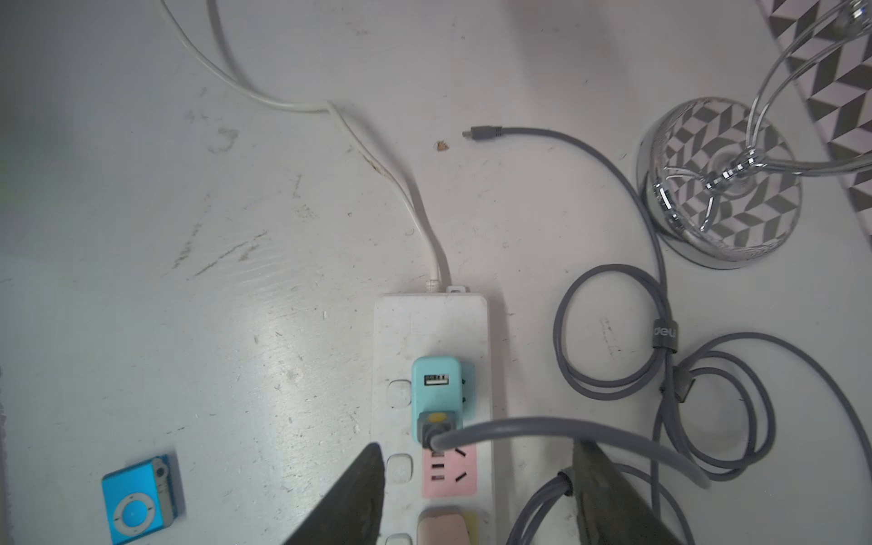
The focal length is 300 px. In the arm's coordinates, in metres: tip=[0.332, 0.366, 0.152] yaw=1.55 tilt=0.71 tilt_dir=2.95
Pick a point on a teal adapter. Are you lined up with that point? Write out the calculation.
Teal adapter: at (437, 391)
Spot straight below the gripper: (436, 414)
Offset right in the picture ≈ 0.000 m
Offset up in the picture ≈ 0.011 m
Picture right, in the arm's axes = (cos(yaw), sin(yaw)) = (cos(1.55), sin(1.55)) = (0.021, 1.000)
Picture up, in the arm's axes = (-sin(yaw), cos(yaw)) = (-1.000, 0.021)
Move = offset right · picture right + offset up · picture up = 0.000 · (0.021, 1.000) + 0.011 · (-1.000, 0.021) = (-0.011, 0.000) m
Target = tip + move = (0.332, 0.366) + (-0.011, 0.000) = (0.321, 0.366) m
Distance to move = √((-0.011)² + 0.000²) = 0.011 m
Lined up (within 0.02 m)? 0.011 < 0.02, so yes
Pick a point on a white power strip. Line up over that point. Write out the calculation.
White power strip: at (430, 321)
Spot straight below the gripper: (436, 414)
Offset right in the picture ≈ -0.002 m
Offset up in the picture ≈ 0.051 m
Picture right, in the arm's axes = (cos(yaw), sin(yaw)) = (cos(1.55), sin(1.55)) = (0.021, 1.000)
Picture up, in the arm's axes = (-sin(yaw), cos(yaw)) = (-1.000, 0.021)
Move = offset right · picture right + offset up · picture up = -0.002 · (0.021, 1.000) + 0.051 · (-1.000, 0.021) = (-0.051, -0.001) m
Target = tip + move = (0.332, 0.366) + (-0.051, -0.001) = (0.281, 0.365) m
Distance to move = √((-0.051)² + (-0.001)²) = 0.051 m
Lined up before moving (within 0.02 m)? 0.051 ≥ 0.02, so no
